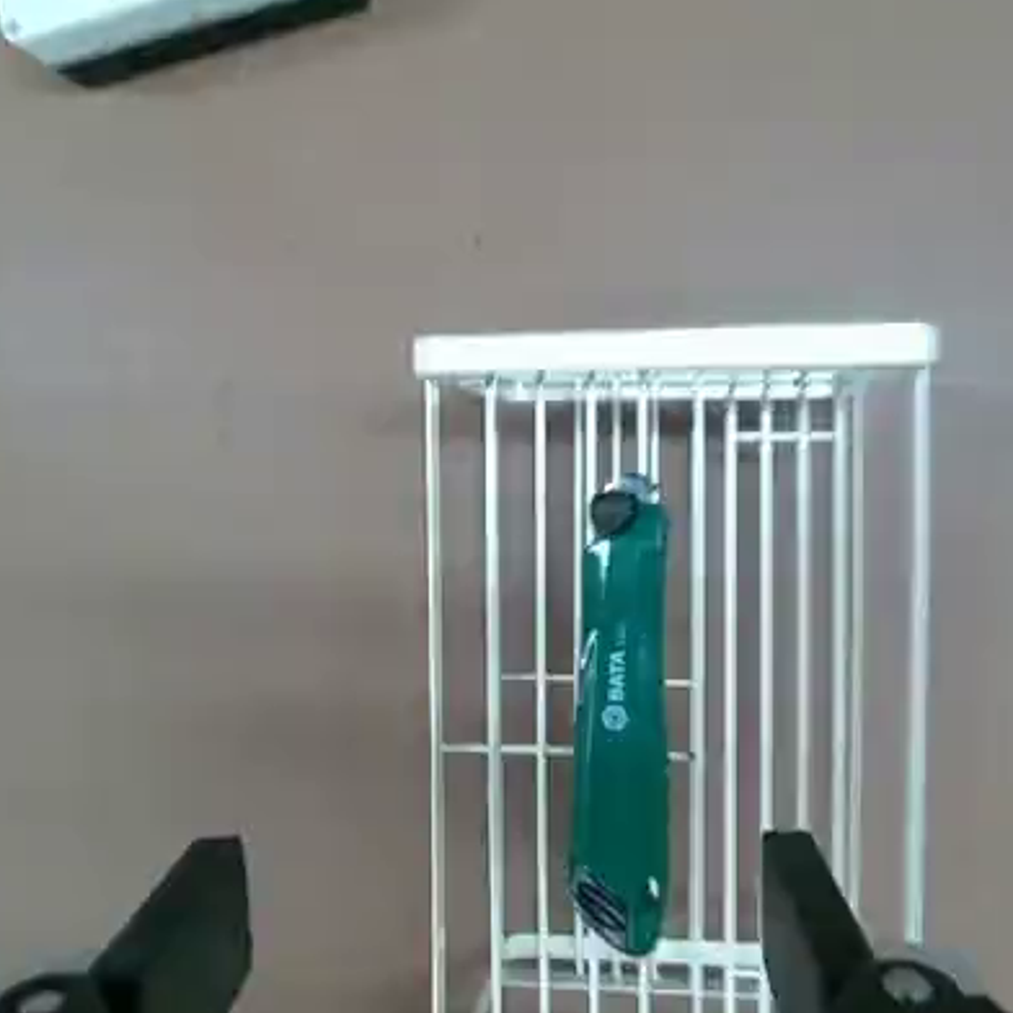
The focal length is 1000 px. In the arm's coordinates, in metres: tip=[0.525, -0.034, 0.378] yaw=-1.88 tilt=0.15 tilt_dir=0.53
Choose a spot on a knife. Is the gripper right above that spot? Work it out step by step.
Knife: pixel (621, 711)
Going straight down, the gripper lands at: (610, 641)
Offset right in the image ≈ 0.003 m
Offset up in the image ≈ -0.024 m
Image right, in the arm's axes = (cos(yaw), sin(yaw)) = (cos(-1.88), sin(-1.88)) = (-0.304, -0.953)
Image up, in the arm's axes = (-sin(yaw), cos(yaw)) = (0.953, -0.304)
Move = offset right * image right + offset up * image up = 0.003 * (-0.304, -0.953) + (-0.024) * (0.953, -0.304) = (-0.024, 0.004) m
Target = tip + move = (0.525, -0.034) + (-0.024, 0.004) = (0.501, -0.030) m
Length of the move = sqrt((-0.024)^2 + 0.004^2) = 0.024 m
Lined up (within 0.02 m)? 0.024 >= 0.02, so no
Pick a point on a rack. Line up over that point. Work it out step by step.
Rack: pixel (673, 350)
Going straight down, the gripper lands at: (610, 641)
Offset right in the image ≈ 0.023 m
Offset up in the image ≈ 0.101 m
Image right, in the arm's axes = (cos(yaw), sin(yaw)) = (cos(-1.88), sin(-1.88)) = (-0.304, -0.953)
Image up, in the arm's axes = (-sin(yaw), cos(yaw)) = (0.953, -0.304)
Move = offset right * image right + offset up * image up = 0.023 * (-0.304, -0.953) + 0.101 * (0.953, -0.304) = (0.089, -0.053) m
Target = tip + move = (0.525, -0.034) + (0.089, -0.053) = (0.614, -0.087) m
Length of the move = sqrt(0.089^2 + (-0.053)^2) = 0.104 m
Lined up before the move (within 0.02 m)? 0.104 >= 0.02, so no
